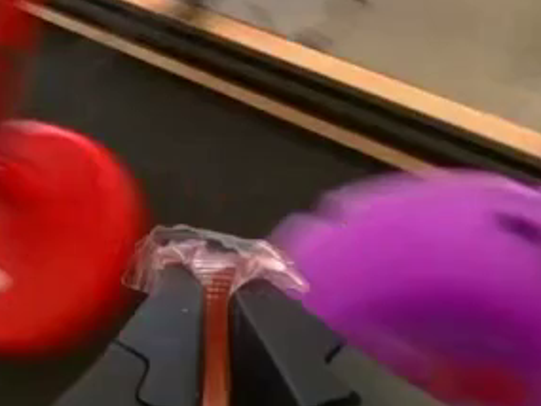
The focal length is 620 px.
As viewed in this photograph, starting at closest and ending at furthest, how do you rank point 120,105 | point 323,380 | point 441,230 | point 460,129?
point 323,380 < point 441,230 < point 460,129 < point 120,105

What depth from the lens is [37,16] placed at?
0.45 m

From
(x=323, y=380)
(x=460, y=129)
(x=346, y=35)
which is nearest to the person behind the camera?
(x=323, y=380)

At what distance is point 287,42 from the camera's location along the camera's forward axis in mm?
409

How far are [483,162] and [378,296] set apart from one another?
10.9 cm

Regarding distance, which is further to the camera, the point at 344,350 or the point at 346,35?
the point at 346,35

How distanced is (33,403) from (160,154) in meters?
0.17

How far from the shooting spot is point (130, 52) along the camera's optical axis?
1.404 ft

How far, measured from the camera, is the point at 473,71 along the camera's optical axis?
1.40 m

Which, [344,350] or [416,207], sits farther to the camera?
[416,207]

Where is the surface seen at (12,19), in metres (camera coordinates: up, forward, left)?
(0.087, 0.273, 0.121)

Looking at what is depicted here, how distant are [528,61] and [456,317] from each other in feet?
3.94

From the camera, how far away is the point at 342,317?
329mm

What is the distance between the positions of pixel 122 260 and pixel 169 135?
3.78 inches

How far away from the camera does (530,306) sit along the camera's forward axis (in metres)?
0.30

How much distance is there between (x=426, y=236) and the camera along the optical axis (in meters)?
0.27

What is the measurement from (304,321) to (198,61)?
35.6cm

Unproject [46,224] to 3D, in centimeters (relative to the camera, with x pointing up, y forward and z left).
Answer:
(-1.3, 35.7, 13.5)

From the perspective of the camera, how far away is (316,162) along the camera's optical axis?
392mm

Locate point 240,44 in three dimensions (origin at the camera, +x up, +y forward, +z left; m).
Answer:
(0.104, 0.405, 0.021)

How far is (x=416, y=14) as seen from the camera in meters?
1.46

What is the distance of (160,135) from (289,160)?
0.285 feet

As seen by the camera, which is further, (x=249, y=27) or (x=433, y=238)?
(x=249, y=27)
